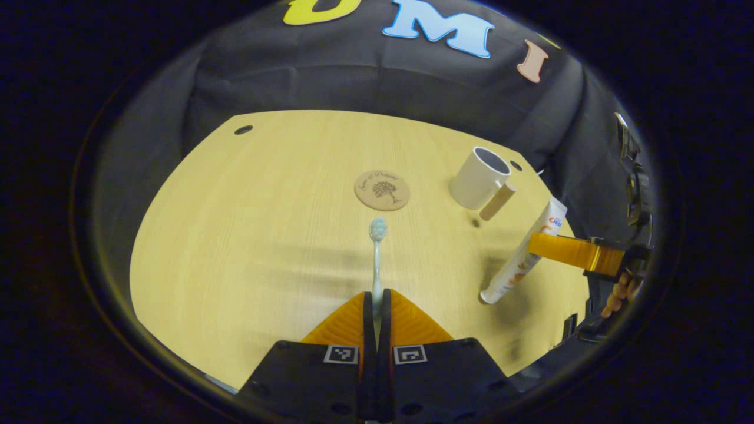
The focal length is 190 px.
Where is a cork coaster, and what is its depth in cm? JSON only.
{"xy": [380, 187], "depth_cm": 34.4}
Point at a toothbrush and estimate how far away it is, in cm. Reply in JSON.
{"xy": [378, 225], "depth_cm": 18.1}
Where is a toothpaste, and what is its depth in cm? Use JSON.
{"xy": [522, 261], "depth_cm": 17.2}
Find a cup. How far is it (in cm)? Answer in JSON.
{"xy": [480, 178], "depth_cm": 29.5}
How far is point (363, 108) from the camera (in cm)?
62.6
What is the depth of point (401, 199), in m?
0.336
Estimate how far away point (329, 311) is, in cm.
20.6
